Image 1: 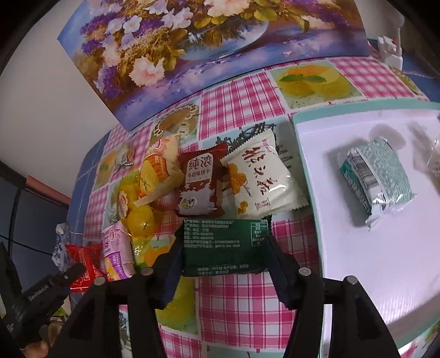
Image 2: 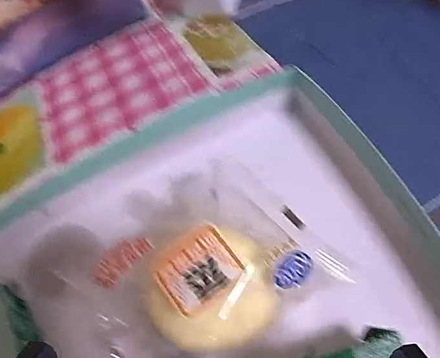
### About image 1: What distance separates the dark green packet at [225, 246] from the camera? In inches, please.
4.5in.

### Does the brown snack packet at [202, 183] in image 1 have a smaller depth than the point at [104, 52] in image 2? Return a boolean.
True

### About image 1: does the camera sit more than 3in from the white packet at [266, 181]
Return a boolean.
True

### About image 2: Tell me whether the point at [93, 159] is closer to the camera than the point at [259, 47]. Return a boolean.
True

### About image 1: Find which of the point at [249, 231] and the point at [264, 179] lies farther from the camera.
The point at [264, 179].

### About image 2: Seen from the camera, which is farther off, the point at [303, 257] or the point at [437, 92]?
The point at [437, 92].

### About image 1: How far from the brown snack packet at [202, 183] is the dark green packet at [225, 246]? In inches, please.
2.9in.

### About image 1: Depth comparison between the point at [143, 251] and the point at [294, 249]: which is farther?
The point at [143, 251].

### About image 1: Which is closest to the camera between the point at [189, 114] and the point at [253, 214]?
The point at [253, 214].

